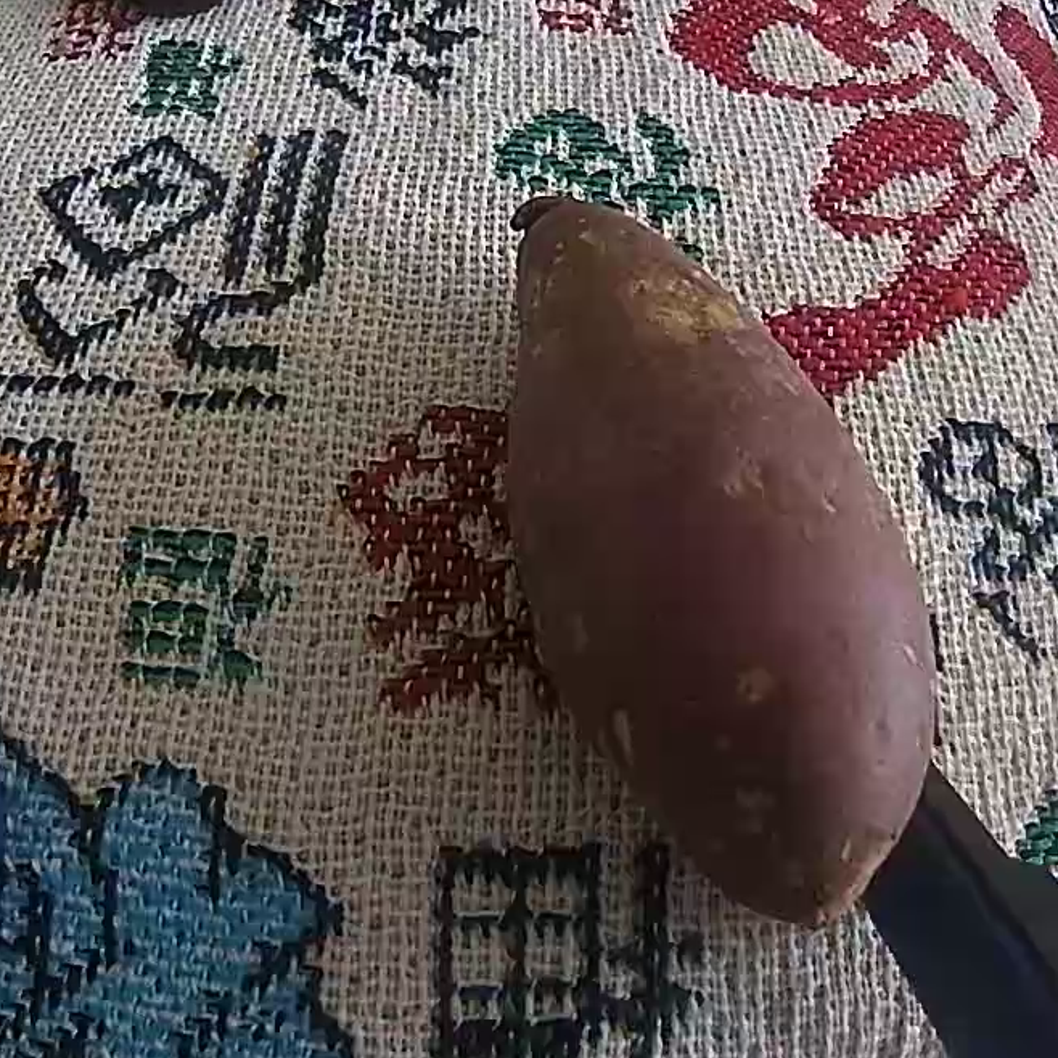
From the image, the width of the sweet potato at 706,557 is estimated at 3.8 centimetres.
